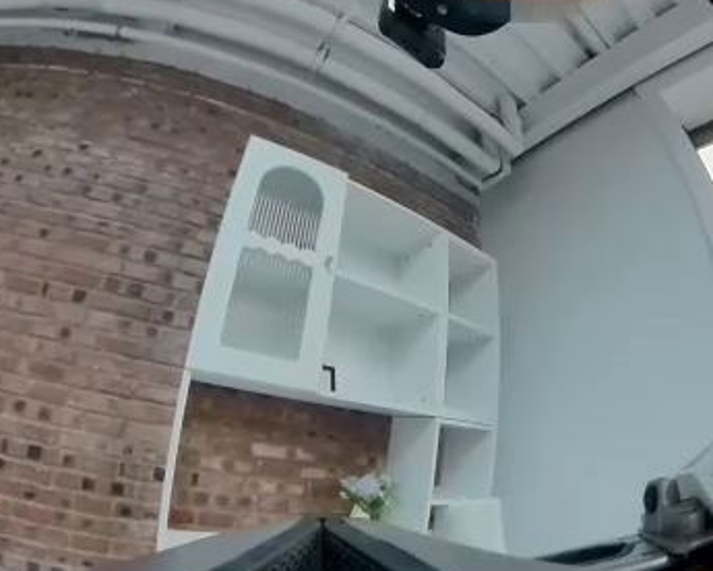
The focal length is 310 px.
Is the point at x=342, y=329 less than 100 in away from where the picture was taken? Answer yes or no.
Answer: yes
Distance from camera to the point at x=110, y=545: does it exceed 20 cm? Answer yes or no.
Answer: yes
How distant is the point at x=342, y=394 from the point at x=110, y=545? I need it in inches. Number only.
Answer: 31
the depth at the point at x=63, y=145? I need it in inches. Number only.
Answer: 32
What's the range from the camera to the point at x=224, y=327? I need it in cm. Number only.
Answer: 62
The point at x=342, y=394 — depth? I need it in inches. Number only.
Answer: 28
